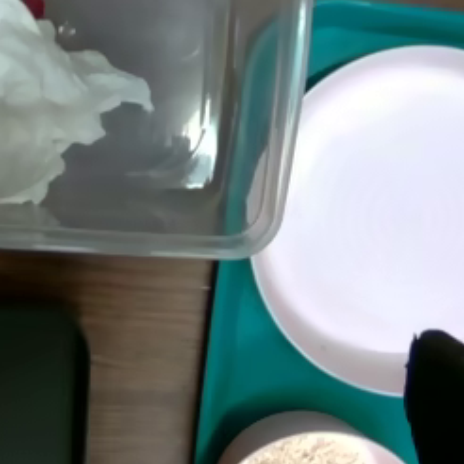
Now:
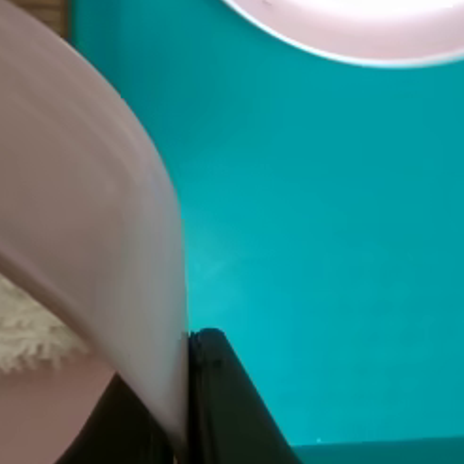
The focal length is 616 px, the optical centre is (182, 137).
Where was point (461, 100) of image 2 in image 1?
hidden
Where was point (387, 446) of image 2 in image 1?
out of view
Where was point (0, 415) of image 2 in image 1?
out of view
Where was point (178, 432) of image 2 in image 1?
on the gripper
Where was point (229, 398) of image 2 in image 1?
on the gripper
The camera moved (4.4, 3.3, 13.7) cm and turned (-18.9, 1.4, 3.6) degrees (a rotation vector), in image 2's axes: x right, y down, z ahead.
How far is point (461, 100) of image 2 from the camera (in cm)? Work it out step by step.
In image 1: hidden, so can't triangulate
Depth by eye ~ 24.4 cm
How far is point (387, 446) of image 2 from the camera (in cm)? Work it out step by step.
In image 1: out of view, so can't triangulate
Depth by eye ~ 31.2 cm
